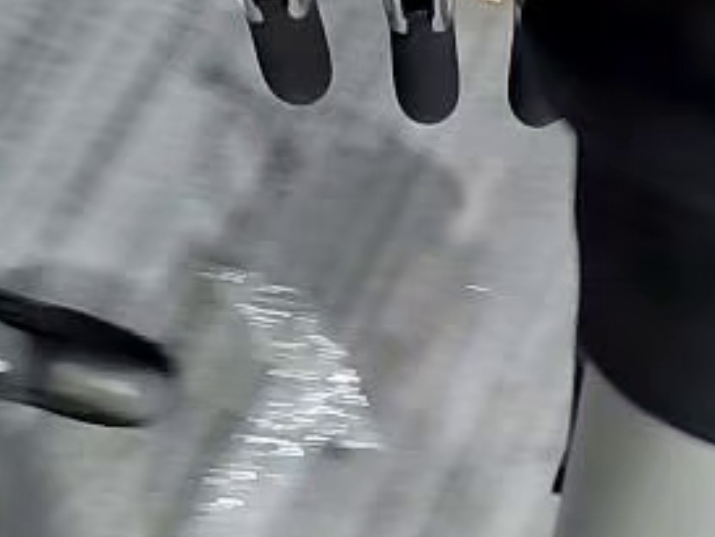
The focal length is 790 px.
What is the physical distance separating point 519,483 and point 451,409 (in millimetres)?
89

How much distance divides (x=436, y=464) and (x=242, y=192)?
0.265 meters

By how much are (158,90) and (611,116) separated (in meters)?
0.599

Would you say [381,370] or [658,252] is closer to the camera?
[658,252]

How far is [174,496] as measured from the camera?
0.638 meters

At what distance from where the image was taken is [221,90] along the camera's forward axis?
638 millimetres

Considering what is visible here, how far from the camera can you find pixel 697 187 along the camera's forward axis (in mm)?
66

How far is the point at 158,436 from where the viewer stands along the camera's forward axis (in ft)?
2.091

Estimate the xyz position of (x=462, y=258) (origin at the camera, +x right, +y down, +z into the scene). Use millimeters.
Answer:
(87, -9, 653)

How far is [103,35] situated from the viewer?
0.631 m

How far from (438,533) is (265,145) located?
34.0cm

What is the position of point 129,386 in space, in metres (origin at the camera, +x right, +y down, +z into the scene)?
(-0.161, 0.087, 0.623)

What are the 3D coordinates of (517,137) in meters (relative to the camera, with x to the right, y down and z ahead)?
(0.134, -0.111, 0.661)

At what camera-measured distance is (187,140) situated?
2.086 ft

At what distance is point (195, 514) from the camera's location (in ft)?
2.096

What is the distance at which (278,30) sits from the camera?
18.5cm

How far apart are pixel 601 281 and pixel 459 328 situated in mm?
573

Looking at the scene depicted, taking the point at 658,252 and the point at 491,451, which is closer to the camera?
the point at 658,252

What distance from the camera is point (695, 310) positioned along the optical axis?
0.075m

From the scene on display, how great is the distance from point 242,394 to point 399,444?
0.129m

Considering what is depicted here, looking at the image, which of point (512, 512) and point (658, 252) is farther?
point (512, 512)
